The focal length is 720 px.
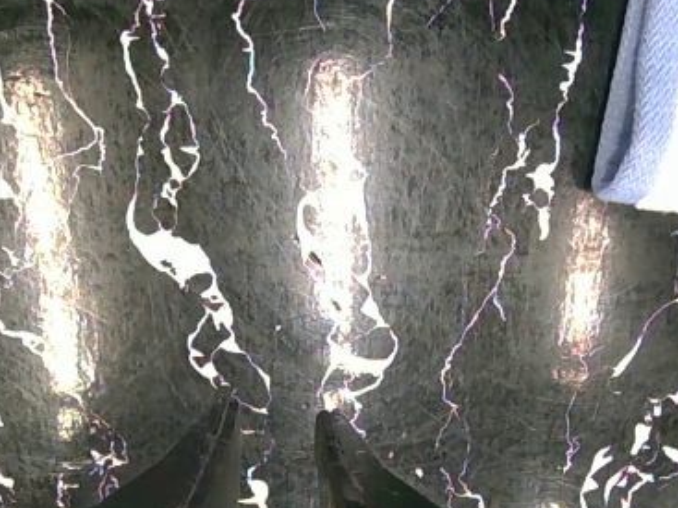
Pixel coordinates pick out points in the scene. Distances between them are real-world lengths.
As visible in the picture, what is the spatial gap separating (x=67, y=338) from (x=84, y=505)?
6.8 centimetres

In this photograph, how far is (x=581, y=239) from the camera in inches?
10.37

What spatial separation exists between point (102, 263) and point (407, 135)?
0.11 metres

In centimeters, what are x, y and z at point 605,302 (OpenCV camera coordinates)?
(9.8, 1.8, 27.3)

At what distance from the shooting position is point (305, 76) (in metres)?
0.23

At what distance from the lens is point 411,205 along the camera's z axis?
24.7cm

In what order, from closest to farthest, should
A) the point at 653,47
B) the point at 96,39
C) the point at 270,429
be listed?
the point at 96,39 < the point at 653,47 < the point at 270,429

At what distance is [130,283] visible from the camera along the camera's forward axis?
23.5 cm

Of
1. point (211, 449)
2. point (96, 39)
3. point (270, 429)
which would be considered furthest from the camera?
point (270, 429)

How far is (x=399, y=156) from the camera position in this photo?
0.24 m

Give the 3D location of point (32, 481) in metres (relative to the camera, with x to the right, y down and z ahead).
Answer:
(-0.111, 0.082, 0.247)

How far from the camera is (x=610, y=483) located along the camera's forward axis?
300mm

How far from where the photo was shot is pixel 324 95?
0.757ft

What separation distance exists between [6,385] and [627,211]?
225 millimetres

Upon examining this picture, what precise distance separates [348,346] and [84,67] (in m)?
0.13

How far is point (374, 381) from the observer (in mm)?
264

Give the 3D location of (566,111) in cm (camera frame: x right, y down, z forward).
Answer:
(7.4, -4.6, 24.9)

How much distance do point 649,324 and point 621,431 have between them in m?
0.05

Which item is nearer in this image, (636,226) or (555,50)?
(555,50)

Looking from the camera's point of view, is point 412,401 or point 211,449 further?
point 412,401

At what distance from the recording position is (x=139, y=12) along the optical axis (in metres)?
0.21

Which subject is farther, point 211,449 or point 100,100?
point 100,100

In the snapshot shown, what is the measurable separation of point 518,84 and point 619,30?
0.04 m
